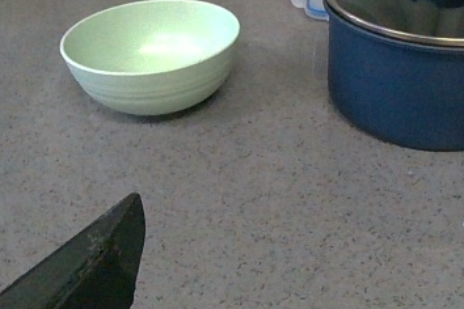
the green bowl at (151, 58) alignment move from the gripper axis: left by 144 mm / down by 132 mm
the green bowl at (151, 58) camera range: 452 mm
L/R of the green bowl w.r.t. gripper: left
